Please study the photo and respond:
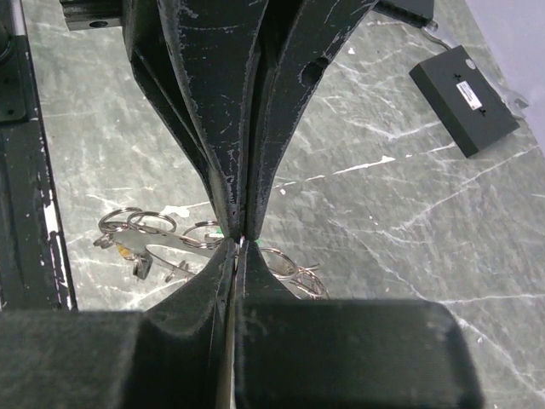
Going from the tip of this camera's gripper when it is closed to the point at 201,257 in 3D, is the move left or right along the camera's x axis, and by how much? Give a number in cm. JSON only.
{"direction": "left", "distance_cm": 6.8}

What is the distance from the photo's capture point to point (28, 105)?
0.410 metres

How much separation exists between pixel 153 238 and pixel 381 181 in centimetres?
30.8

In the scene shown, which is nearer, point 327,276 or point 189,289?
point 189,289

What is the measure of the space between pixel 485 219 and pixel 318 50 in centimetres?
54.1

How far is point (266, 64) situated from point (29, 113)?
0.429 m

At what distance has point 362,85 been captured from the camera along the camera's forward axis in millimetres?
549

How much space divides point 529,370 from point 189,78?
59.0 cm

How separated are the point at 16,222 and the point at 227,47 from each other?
396 mm

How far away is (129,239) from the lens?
1.312 feet

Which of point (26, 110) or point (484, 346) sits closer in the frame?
point (26, 110)

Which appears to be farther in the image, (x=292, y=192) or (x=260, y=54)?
(x=292, y=192)

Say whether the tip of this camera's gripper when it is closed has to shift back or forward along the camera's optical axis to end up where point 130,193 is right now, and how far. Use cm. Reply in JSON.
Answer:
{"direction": "forward", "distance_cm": 26.6}

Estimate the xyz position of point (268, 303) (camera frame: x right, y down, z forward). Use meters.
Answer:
(0.000, 0.009, 0.035)

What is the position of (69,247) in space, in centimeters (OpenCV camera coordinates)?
(-21.6, 4.6, 38.1)

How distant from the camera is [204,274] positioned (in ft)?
0.340

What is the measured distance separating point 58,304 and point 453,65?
0.625 meters

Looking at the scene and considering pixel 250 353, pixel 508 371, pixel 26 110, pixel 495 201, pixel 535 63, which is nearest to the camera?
pixel 250 353

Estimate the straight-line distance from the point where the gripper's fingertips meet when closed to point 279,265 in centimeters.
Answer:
29.5

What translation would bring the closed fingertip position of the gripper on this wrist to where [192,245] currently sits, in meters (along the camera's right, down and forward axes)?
(-0.079, 0.029, 0.268)

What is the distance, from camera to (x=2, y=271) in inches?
14.00

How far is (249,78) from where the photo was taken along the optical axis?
9.1cm

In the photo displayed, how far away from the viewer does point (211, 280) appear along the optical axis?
3.89 inches

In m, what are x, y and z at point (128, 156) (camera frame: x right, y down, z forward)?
(-0.170, -0.057, 0.426)

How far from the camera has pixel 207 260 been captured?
1.368 feet

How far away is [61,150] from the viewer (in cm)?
40.7

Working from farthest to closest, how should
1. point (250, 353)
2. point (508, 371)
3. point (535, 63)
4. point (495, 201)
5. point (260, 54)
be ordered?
point (535, 63) → point (495, 201) → point (508, 371) → point (260, 54) → point (250, 353)
